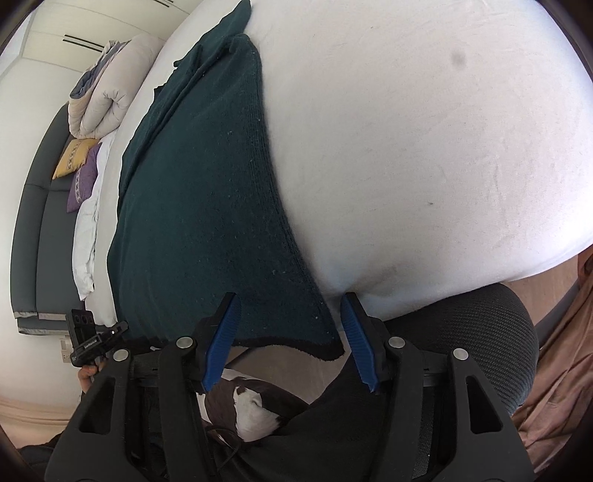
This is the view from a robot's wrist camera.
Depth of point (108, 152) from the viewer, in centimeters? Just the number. 104.8
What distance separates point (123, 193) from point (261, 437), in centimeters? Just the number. 58.8
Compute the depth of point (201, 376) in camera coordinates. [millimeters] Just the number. 63
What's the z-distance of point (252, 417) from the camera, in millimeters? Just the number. 200
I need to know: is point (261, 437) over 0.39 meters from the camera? Nope.
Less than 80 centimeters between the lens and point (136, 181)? Yep.
